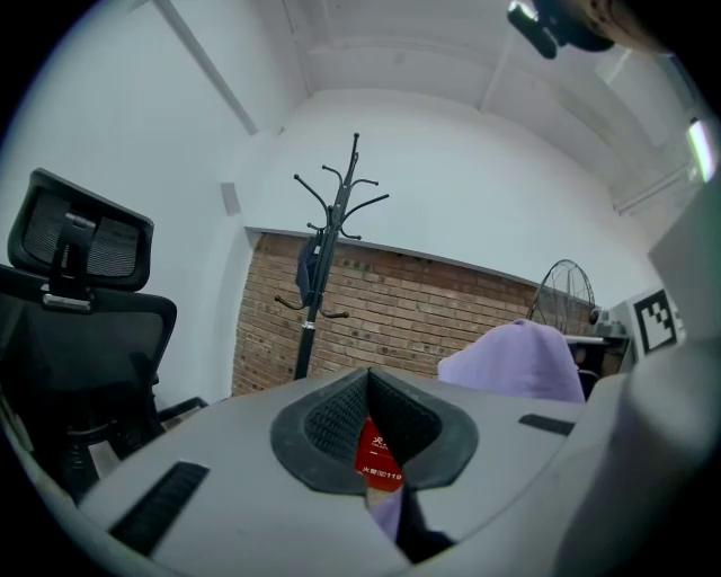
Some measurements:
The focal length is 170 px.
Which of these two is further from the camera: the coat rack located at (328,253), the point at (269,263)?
the point at (269,263)
